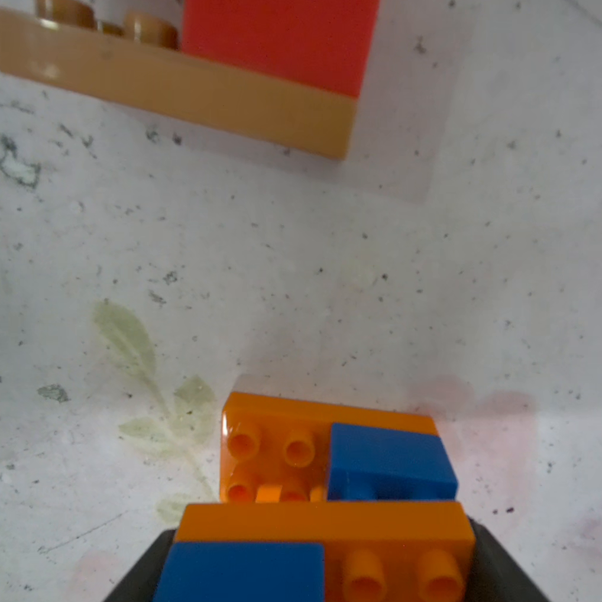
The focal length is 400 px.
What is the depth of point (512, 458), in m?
0.127
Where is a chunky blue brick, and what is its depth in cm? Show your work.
Position in the image: (238, 598)
Edge pixels: (153, 597), (323, 597)
Span in the image = 323 − 153 = 170 px
Real span ≈ 3.1 cm
Distance = focal length × real span / span in the image = 400 × 3.1 / 170 = 7.3 cm
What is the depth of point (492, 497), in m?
0.132
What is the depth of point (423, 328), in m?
0.115
